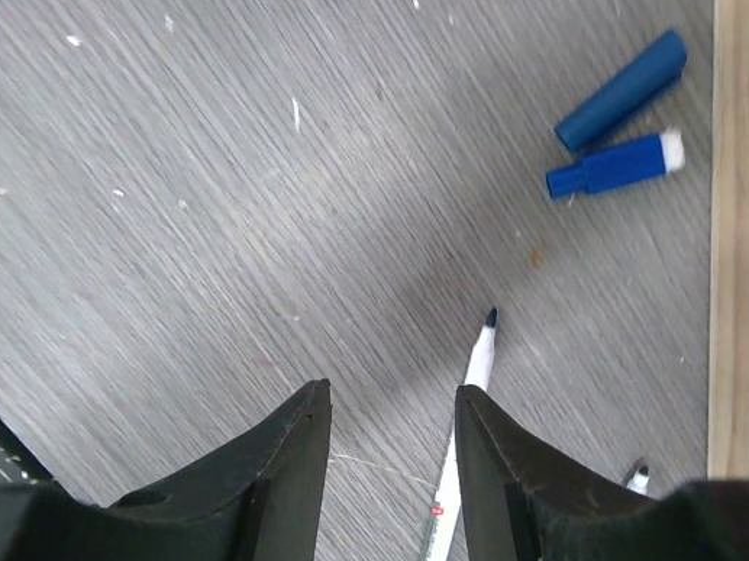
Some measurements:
side shift to align with the blue cap at pixel (x=654, y=73) (cm; use signs: + is left) = -7.6
fingertip-to-white pen at pixel (x=446, y=502) lateral offset (cm; count left as positive) = -2.1
